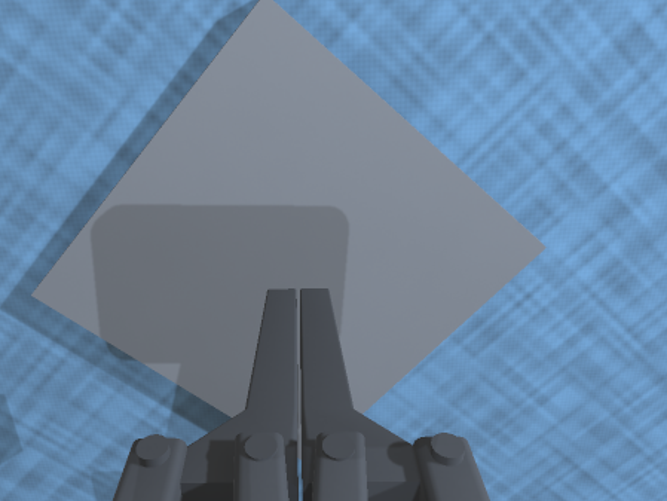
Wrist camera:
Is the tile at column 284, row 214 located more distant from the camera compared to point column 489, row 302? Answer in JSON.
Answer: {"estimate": false}
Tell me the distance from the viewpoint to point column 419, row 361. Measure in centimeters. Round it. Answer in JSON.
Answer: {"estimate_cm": 19}
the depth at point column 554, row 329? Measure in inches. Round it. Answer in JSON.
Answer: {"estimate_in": 8}
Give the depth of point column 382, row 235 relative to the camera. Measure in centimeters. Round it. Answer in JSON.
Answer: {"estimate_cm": 16}
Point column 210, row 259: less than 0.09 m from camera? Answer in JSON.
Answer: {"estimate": false}
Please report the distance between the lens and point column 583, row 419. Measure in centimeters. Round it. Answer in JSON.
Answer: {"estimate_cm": 21}
